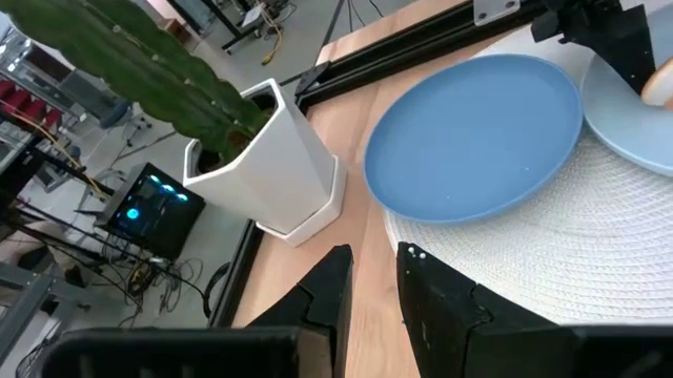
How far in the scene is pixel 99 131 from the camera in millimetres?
4204

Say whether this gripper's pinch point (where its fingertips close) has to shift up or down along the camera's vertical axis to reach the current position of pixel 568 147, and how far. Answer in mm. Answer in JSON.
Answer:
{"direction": "up", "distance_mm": 53}

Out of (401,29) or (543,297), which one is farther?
(401,29)

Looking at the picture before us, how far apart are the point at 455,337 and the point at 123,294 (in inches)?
109.30

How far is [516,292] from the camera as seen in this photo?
0.244 meters

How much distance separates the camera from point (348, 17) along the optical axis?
9.262 feet

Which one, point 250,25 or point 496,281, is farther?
point 250,25

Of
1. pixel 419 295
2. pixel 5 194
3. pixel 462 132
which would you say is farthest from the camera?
pixel 5 194

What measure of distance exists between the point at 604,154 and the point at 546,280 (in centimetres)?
11.1

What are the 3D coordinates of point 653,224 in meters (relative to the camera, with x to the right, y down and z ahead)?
(0.207, 0.021, 0.221)

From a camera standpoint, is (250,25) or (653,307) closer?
(653,307)

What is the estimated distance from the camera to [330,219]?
1.271 feet

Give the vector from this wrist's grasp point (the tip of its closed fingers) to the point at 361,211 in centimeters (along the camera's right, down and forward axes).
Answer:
(1.4, 0.2, 26.8)

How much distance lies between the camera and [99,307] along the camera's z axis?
7.424 feet

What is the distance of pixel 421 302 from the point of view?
0.266 ft

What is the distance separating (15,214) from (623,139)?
3.058 m

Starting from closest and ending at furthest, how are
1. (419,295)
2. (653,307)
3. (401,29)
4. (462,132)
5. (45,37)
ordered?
(419,295)
(653,307)
(45,37)
(462,132)
(401,29)

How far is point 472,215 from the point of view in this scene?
26.6 centimetres

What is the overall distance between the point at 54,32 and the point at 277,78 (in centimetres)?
275.4

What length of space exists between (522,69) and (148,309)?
2.336 meters

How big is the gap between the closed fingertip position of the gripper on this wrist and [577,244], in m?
0.205

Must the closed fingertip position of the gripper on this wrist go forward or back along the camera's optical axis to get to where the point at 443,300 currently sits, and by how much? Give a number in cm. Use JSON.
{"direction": "back", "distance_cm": 4.1}

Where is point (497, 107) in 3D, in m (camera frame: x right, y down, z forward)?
(0.154, -0.082, 0.328)

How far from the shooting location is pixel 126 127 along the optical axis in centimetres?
437.7

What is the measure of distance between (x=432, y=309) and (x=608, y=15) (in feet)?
0.997

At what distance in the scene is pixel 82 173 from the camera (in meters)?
2.601

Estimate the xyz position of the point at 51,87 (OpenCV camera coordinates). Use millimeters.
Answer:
(-3376, -1226, 3944)
